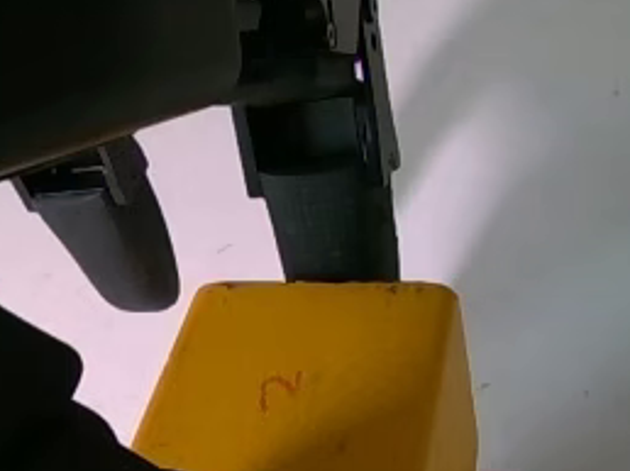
Q1. Which is further off, the spot at (533,157) or the spot at (582,450)? Tell me briefly.
A1. That's the spot at (533,157).

Q2. What's the depth to the spot at (474,255)? Measure in inches. Tell me briefly.
A2. Somewhere near 11.6 inches.

Q3. Say the depth of the spot at (523,450). Measure in inches. Tell me briefly.
A3. Maybe 9.5 inches.

Q4. Any idea how far the spot at (531,352) is from the spot at (523,450)? Measure in inches. Tell me briefly.
A4. It's about 1.2 inches.

